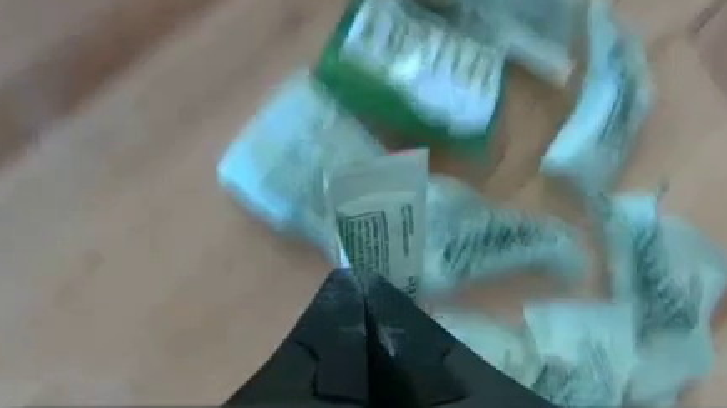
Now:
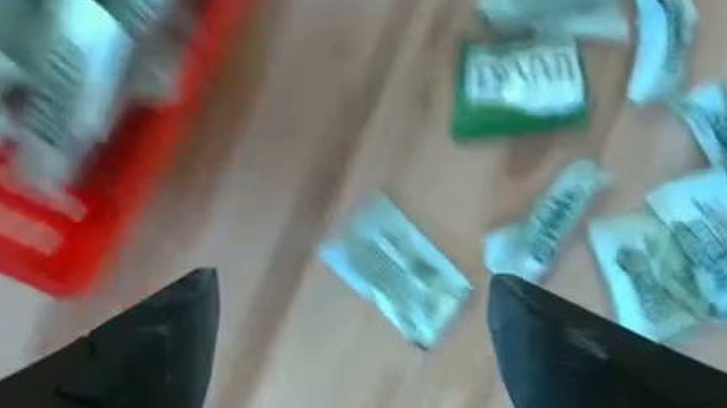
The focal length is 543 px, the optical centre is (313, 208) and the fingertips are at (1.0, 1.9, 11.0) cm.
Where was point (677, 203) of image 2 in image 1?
[562, 331]
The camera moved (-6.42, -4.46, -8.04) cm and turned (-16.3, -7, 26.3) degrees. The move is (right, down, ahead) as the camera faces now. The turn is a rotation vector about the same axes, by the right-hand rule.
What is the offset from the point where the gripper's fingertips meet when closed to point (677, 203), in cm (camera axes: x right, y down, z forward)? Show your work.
In image 1: (562, 331)
Lens distortion: small
With the camera's turn undone = (562, 331) rotated by (16.3, 7, -26.3) degrees = (643, 35)
Shift in y = 35 - 203 = -168 px
Pixels from centre = 35 - 208 = -173 px
Depth = (focal length * move down - pixels from centre * move ahead) / shift = (543 * (-4.46) - (-173) * (-8.04)) / (-168) = (-2421.78 - 1390.92) / (-168) = -3812.7 / (-168) = 22.7 cm
Right of the camera: about 15.4 cm
Down from the camera: about -0.2 cm
Offset = (right, down, depth) - fingertips = (15.4, -0.2, 22.7) - (1.0, 1.9, 11.0) = (14.4, -2.1, 11.7) cm
Between the fingers? no
